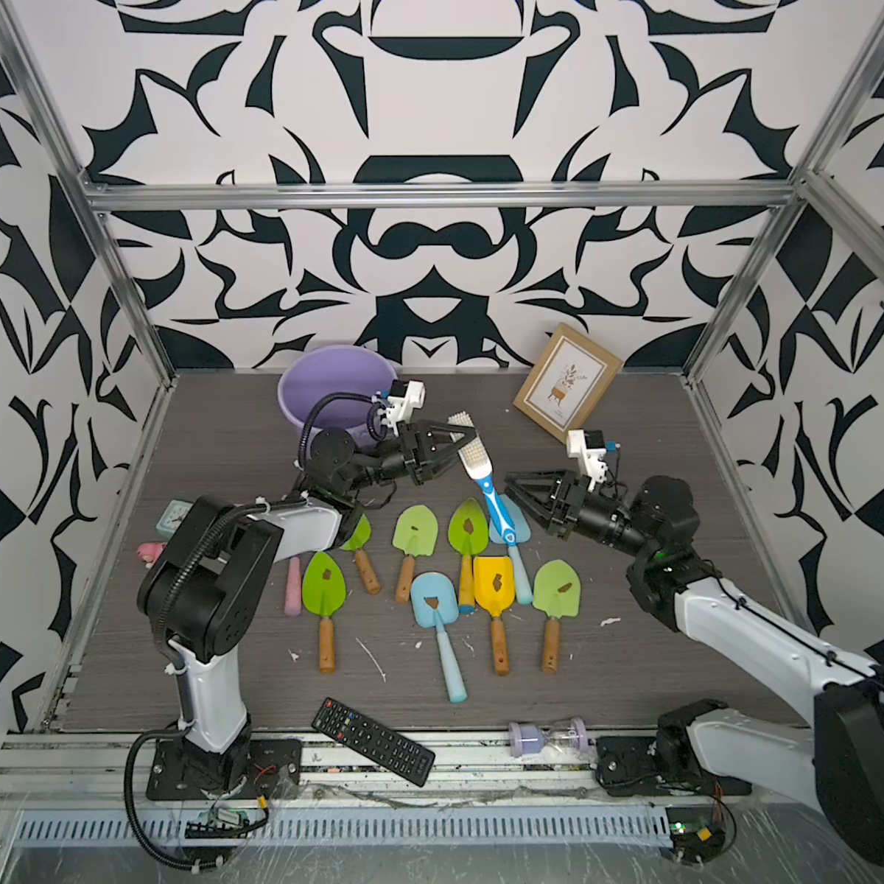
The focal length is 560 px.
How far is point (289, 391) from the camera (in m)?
0.957
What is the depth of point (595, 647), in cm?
86.7
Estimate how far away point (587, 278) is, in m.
1.097
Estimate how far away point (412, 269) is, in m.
1.073
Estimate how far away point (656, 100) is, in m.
0.843
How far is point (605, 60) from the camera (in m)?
0.803
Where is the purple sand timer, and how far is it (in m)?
(523, 739), 0.749 m
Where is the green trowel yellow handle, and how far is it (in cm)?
(468, 524), 98.8 cm
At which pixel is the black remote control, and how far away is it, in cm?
(382, 745), 75.8 cm
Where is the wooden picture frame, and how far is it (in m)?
(573, 376), 1.083 m
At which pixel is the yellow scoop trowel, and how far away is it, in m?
(494, 577), 0.924 m
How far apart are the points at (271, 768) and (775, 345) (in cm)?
107.7
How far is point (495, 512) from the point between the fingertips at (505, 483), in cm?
4.1
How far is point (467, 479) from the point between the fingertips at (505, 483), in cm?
5.2
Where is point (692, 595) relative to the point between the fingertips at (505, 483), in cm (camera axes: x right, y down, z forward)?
17.1, 10.5, -15.9
